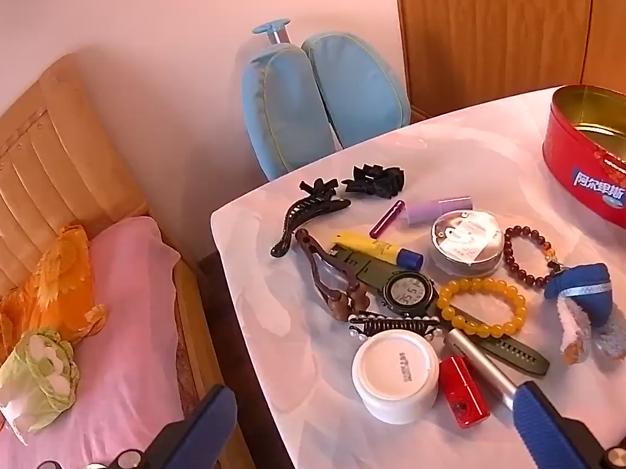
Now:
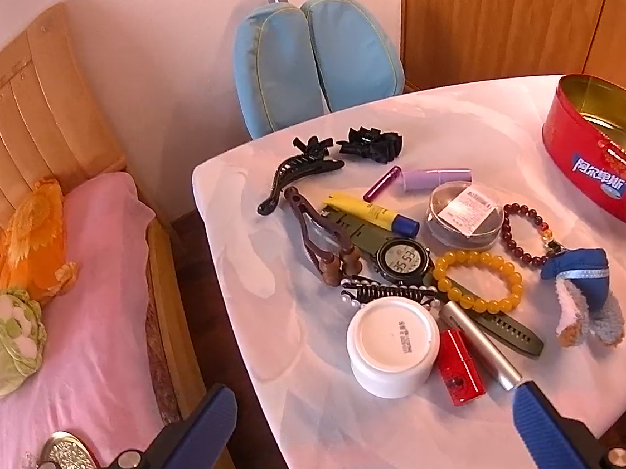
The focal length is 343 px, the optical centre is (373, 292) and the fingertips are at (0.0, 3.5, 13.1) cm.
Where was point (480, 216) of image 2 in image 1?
[481, 243]
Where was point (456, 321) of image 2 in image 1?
[460, 348]
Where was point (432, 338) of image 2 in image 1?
[431, 366]
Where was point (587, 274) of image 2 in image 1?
[588, 290]
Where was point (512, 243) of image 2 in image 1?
[514, 266]
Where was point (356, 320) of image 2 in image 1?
[360, 353]
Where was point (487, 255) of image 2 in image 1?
[490, 281]
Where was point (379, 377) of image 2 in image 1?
[383, 406]
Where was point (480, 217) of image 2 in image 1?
[481, 244]
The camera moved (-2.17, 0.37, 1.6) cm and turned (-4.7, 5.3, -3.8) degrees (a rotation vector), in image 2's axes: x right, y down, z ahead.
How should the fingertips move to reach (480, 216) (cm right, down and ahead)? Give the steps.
Same point in image 1: (481, 243)
Lens distortion: small
With the camera's turn undone = (481, 243) rotated by (4.7, -5.3, 3.8) degrees = (452, 222)
Disparity in x = 452 - 480 = -28 px
Pixels from centre = 452 - 373 = 79 px
Depth = (focal length × move right - pixels from centre × move ahead) / disparity = (343 × (-2.17) - 79 × 1.6) / (-28) = (-744.31 - 126.4) / (-28) = -870.71 / (-28) = 31.1 cm
Right of the camera ≈ 10.2 cm
Down from the camera ≈ -7.3 cm
From the fingertips = (right, down, depth) - fingertips = (10.2, -7.3, 31.1) - (0.0, 3.5, 13.1) = (10.2, -10.8, 18.0) cm
Is that point where the fingertips would close? no
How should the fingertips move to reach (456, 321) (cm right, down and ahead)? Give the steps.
Same point in image 1: (460, 348)
Lens distortion: small
With the camera's turn undone = (460, 348) rotated by (4.7, -5.3, 3.8) degrees = (423, 323)
Disparity in x = 423 - 456 = -33 px
Pixels from centre = 423 - 373 = 50 px
Depth = (focal length × move right - pixels from centre × move ahead) / disparity = (343 × (-2.17) - 50 × 1.6) / (-33) = (-744.31 - 80) / (-33) = -824.31 / (-33) = 25.0 cm
Right of the camera ≈ 6.2 cm
Down from the camera ≈ 2.2 cm
From the fingertips = (right, down, depth) - fingertips = (6.2, 2.2, 25.0) - (0.0, 3.5, 13.1) = (6.2, -1.3, 11.9) cm
Is that point where the fingertips would close? no
